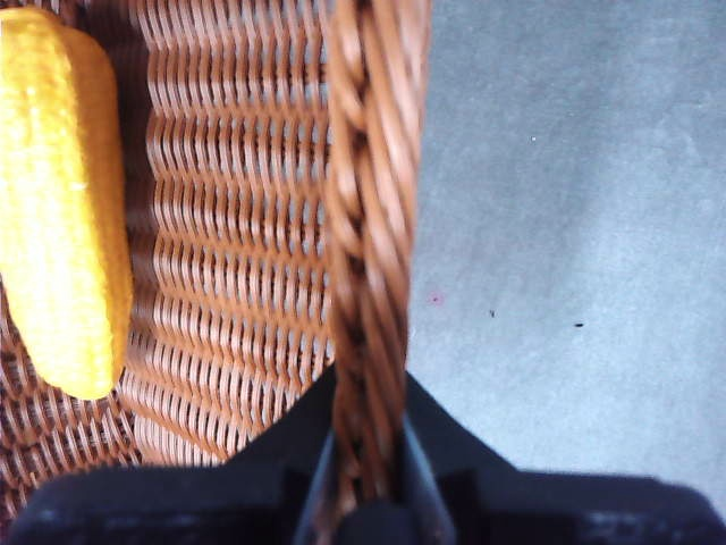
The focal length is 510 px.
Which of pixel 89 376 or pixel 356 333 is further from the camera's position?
pixel 89 376

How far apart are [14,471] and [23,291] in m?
0.100

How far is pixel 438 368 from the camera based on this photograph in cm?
34.4

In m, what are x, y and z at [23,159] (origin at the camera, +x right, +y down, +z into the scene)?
(-0.115, -0.037, 0.169)

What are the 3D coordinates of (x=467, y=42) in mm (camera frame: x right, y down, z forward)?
(61, -144, 325)

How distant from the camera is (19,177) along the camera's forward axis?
171 mm

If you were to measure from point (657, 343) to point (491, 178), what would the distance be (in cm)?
14.8

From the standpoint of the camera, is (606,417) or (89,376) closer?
(89,376)

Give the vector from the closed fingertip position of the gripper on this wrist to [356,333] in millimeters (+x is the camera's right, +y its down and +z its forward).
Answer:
(-3, -14, -40)

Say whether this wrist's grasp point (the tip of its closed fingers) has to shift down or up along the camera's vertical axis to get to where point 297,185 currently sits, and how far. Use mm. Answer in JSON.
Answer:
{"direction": "up", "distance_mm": 53}

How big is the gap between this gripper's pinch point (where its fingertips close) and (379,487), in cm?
3.8

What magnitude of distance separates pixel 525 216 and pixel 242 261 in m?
0.210

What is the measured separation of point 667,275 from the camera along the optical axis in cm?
32.3

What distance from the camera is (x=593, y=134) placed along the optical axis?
0.321 metres

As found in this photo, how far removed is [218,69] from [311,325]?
9.1 centimetres

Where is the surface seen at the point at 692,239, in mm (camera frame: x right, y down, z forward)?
(199, -20, 319)

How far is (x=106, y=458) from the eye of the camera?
0.236 meters

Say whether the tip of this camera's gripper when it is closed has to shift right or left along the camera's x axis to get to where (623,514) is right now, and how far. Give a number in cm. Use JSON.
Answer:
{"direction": "right", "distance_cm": 2.7}

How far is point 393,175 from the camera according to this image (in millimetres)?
86

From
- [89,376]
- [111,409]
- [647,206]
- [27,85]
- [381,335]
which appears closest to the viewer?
[381,335]

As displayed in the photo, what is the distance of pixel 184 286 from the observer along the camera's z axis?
0.197 metres

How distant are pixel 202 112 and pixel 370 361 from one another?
0.126 metres

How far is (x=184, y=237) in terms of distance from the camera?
193 millimetres

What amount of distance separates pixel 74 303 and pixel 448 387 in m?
0.233

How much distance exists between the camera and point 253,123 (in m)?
0.169

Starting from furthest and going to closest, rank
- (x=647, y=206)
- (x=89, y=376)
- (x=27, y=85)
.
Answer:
(x=647, y=206), (x=89, y=376), (x=27, y=85)

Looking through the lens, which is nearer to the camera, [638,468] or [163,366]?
[163,366]
